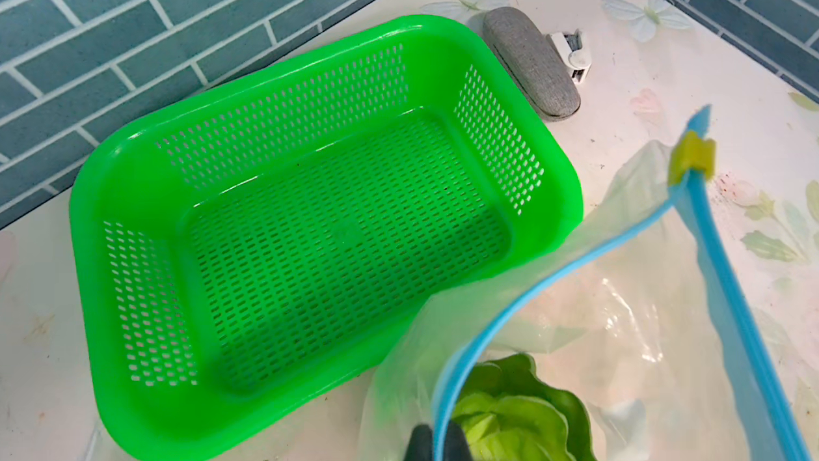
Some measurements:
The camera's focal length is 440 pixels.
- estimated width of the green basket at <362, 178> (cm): 25.7
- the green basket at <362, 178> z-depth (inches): 17.9
